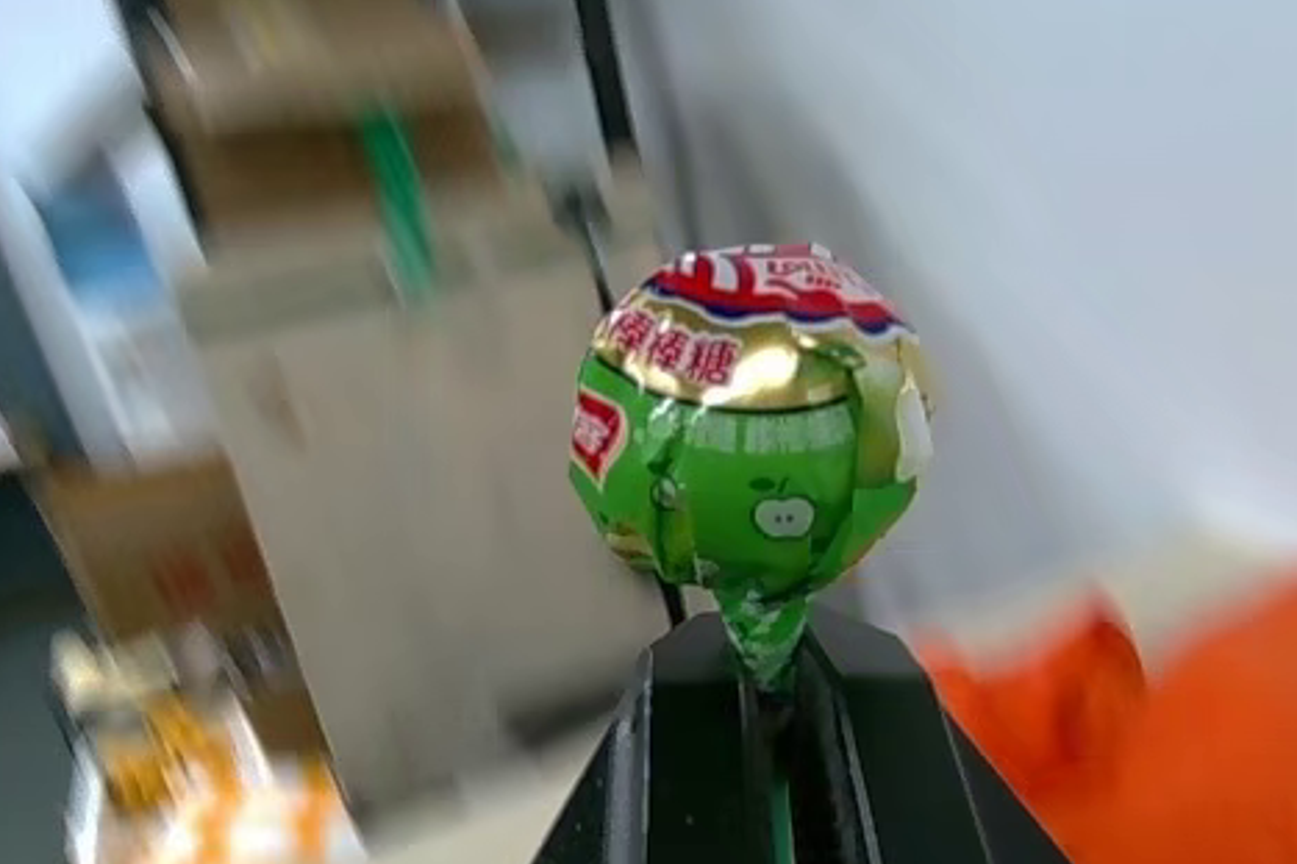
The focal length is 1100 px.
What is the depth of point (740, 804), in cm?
6.9
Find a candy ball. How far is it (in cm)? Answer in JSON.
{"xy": [748, 423], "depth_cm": 7.3}
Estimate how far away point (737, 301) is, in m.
0.079
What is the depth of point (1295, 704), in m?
0.418
